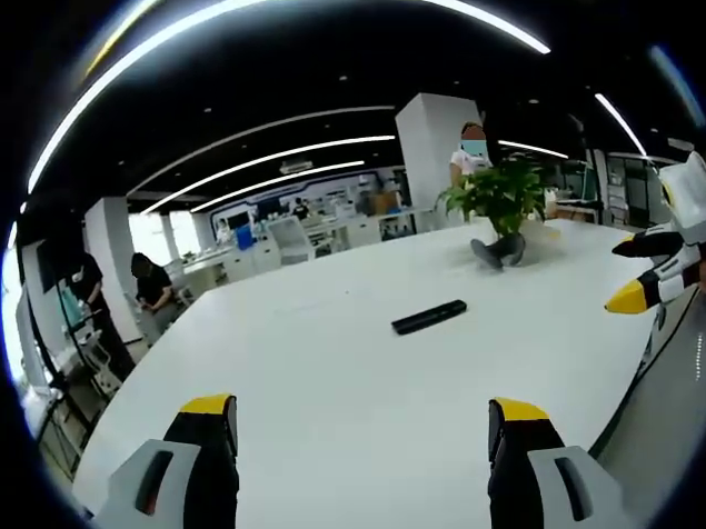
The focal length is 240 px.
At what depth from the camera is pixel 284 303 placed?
0.650 metres

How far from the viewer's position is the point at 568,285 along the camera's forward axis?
1.199ft

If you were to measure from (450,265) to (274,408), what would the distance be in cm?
59.4

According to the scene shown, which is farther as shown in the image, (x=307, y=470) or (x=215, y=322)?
(x=215, y=322)

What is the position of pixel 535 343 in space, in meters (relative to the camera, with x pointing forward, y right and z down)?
(0.255, 0.269, 0.113)

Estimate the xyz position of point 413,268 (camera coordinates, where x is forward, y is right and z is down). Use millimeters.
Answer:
(701, 183, 11)

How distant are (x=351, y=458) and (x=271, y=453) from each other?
95 mm

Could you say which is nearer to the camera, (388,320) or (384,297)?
(388,320)

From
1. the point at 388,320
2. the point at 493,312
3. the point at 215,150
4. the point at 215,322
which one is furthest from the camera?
the point at 215,150

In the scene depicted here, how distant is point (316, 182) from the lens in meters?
5.225

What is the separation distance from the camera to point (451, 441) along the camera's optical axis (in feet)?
0.551

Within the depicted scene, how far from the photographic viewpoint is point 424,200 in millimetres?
3395

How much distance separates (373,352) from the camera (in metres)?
0.353

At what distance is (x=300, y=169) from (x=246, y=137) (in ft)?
5.850

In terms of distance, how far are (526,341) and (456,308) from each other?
15.5 centimetres

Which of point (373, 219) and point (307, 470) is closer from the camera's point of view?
point (307, 470)

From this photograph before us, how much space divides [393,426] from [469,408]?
8.9cm

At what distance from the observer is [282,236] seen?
218.9cm

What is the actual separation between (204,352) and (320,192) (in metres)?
5.179

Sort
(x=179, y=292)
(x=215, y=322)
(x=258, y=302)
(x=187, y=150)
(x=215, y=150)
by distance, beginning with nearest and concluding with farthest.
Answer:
(x=215, y=322) < (x=258, y=302) < (x=179, y=292) < (x=187, y=150) < (x=215, y=150)

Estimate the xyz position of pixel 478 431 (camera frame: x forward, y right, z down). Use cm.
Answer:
(16.8, 12.6, 16.8)

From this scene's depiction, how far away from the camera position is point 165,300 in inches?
65.30

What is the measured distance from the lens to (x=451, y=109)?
2606 mm
